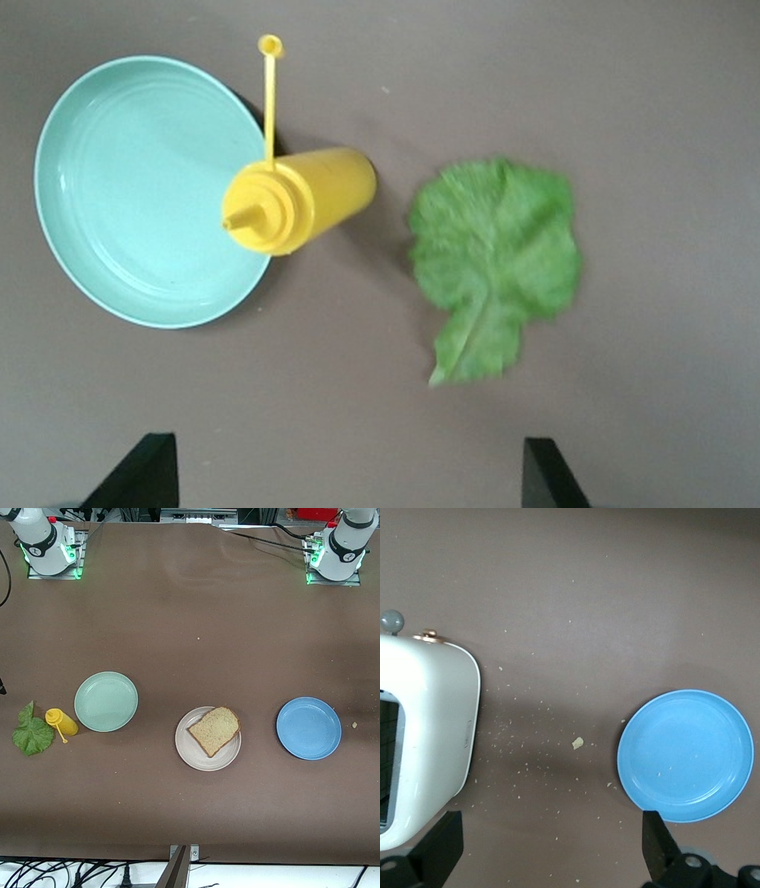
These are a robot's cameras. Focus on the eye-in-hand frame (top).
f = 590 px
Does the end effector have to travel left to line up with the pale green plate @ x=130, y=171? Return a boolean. True
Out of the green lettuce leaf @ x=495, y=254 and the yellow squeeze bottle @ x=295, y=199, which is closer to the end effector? yellow squeeze bottle
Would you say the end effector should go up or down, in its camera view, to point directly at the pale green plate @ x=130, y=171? up
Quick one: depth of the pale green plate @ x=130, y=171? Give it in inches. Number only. 17.7
